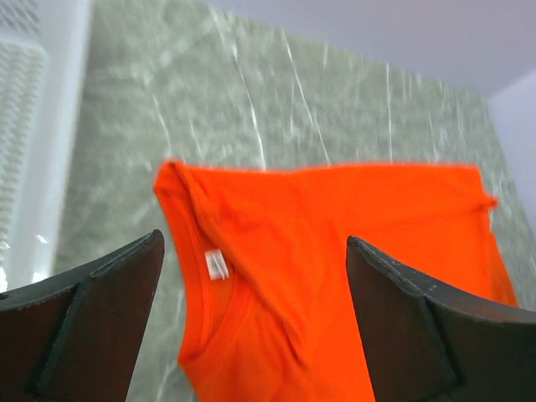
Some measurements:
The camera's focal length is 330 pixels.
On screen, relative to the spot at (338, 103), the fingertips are lower.
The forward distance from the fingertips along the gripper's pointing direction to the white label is 85 mm.
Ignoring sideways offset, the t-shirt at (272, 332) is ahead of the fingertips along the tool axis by 35 mm.
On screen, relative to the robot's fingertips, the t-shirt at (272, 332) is lower.
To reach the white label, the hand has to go left.
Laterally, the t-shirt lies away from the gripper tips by 12 mm to the right.
